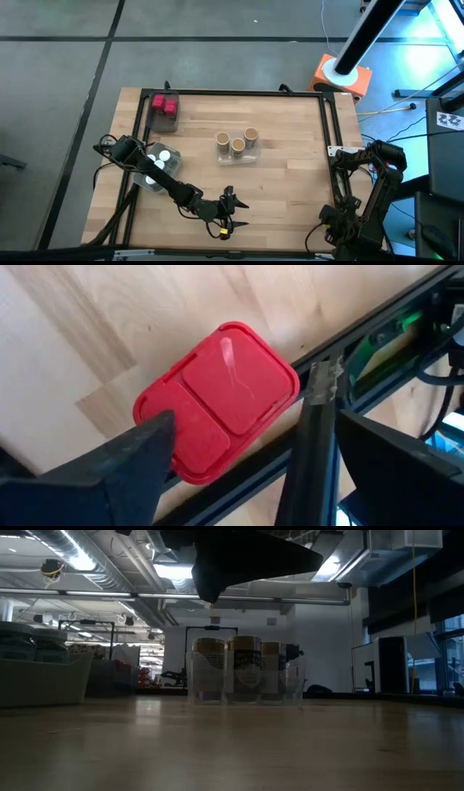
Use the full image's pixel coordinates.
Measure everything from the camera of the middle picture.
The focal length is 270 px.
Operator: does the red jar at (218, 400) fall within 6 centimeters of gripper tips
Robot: yep
